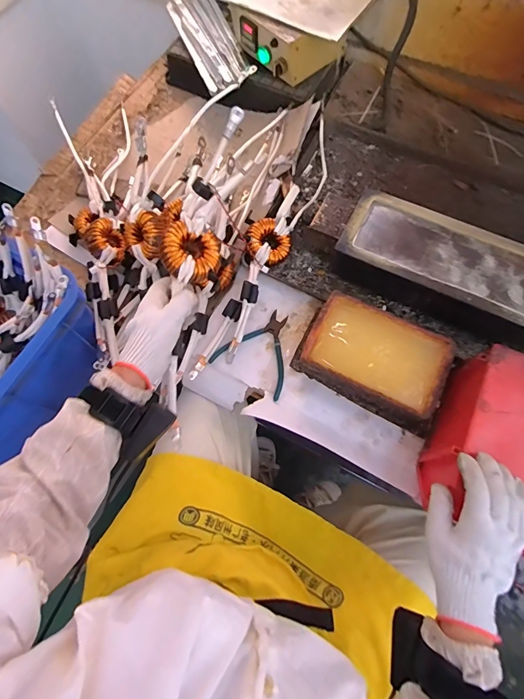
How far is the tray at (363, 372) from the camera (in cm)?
58.1
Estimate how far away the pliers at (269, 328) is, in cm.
62.2
